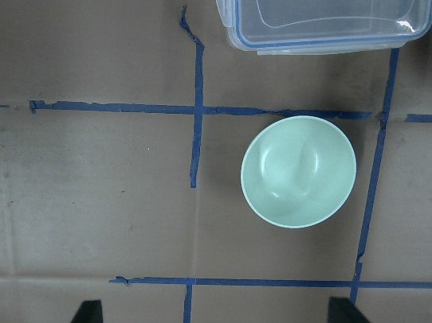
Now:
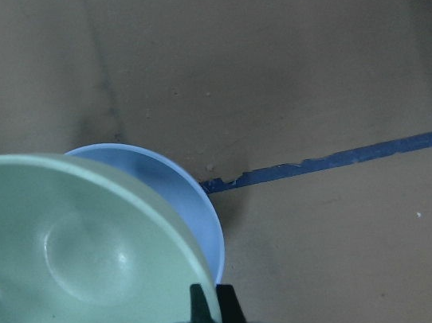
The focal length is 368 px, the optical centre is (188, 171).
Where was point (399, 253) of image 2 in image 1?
[135, 169]
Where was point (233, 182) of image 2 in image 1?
[50, 105]
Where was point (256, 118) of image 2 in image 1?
[70, 71]
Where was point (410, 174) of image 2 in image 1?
[147, 125]
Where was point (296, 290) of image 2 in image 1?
[75, 179]
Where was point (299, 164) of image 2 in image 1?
[90, 104]
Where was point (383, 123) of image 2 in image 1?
[138, 93]
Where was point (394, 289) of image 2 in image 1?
[130, 189]
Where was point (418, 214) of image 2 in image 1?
[148, 148]
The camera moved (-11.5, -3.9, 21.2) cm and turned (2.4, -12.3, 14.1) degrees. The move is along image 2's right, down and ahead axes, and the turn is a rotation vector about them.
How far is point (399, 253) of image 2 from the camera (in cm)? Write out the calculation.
In image 1: (135, 169)
Lens distortion: small
With the camera's turn undone = (135, 169) rotated by (-2.4, 12.3, -14.1) degrees = (217, 188)
Shift in x = 217 - 399 = -182 px
Pixels from centre = 217 - 188 = 29 px
Depth = (focal length · move right - pixels from centre · move ahead) / shift = (368 · (-11.5) - 29 · 21.2) / (-182) = (-4232 - 614.8) / (-182) = -4846.8 / (-182) = 26.6 cm
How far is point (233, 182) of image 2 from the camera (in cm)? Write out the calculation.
In image 1: (50, 105)
Lens distortion: small
With the camera's turn undone = (50, 105) rotated by (-2.4, 12.3, -14.1) degrees = (125, 148)
Shift in x = 125 - 233 = -108 px
Pixels from centre = 125 - 188 = -63 px
Depth = (focal length · move right - pixels from centre · move ahead) / shift = (368 · (-11.5) - (-63) · 21.2) / (-108) = (-4232 - (-1335.6)) / (-108) = -2896.4 / (-108) = 26.8 cm
